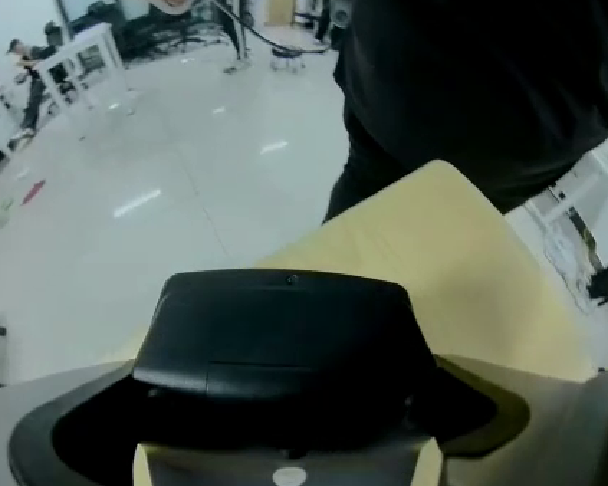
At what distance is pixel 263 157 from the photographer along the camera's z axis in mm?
1435

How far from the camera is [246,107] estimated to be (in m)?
1.638

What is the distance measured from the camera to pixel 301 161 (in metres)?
1.445

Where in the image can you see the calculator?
[279,386]

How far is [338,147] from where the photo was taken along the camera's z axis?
1.535m

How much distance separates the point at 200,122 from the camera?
1.532 metres

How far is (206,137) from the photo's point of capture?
1.473 m

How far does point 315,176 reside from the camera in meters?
1.407
